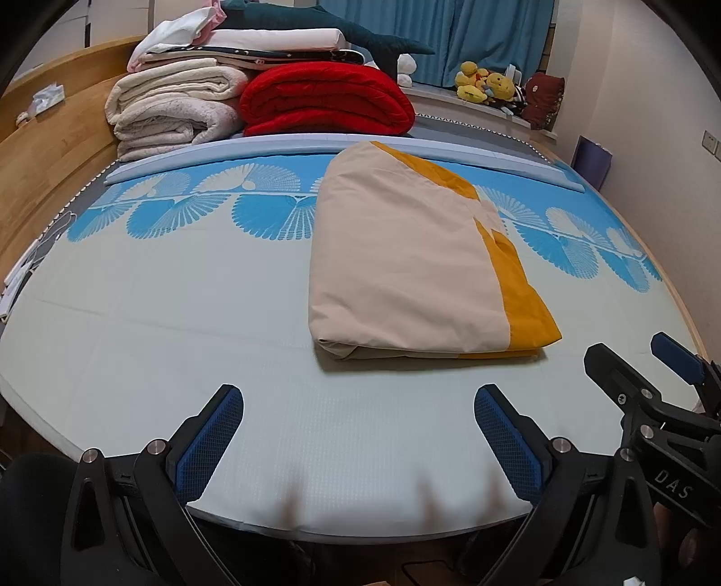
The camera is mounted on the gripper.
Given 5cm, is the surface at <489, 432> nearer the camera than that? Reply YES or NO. NO
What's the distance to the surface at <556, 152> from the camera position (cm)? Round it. The depth is 112cm.
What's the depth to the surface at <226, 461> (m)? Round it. About 0.21m from the camera.
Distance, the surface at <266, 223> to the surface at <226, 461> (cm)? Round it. roughly 38cm
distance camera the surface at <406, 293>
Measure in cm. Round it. 28cm.
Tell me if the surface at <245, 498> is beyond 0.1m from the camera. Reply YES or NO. YES
